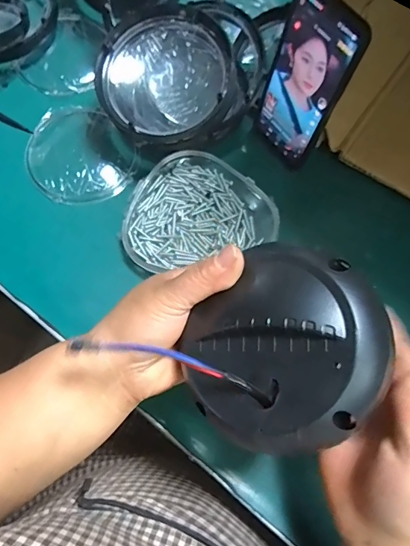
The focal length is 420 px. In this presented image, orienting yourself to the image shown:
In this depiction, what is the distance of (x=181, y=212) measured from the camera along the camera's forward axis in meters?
0.443

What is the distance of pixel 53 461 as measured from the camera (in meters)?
0.282

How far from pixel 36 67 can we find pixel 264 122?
0.288 m

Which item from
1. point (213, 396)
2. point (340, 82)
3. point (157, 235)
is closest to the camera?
point (213, 396)

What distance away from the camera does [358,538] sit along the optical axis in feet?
0.884

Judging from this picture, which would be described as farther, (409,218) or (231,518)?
(409,218)

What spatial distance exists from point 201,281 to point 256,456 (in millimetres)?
198

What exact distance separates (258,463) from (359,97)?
416mm

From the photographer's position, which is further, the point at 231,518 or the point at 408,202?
the point at 408,202

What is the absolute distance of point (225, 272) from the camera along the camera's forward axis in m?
0.260

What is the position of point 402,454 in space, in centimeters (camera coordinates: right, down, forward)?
(11.7, 10.8, 24.9)

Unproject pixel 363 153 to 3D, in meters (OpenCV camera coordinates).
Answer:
(0.173, -0.131, 0.472)

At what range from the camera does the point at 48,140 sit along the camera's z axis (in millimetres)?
486

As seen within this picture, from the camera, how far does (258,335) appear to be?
0.256m

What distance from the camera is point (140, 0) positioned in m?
0.499

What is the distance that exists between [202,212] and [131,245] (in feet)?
0.271

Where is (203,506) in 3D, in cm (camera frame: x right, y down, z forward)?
(-0.1, 20.9, 36.9)

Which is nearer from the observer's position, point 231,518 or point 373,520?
point 373,520

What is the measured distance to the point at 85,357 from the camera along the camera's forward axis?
27.2cm

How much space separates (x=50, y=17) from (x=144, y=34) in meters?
0.145

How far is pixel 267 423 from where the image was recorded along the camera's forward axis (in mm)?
242

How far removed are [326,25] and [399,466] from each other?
0.333 meters

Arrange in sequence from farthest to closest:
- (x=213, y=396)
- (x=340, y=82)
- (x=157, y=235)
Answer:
1. (x=157, y=235)
2. (x=340, y=82)
3. (x=213, y=396)
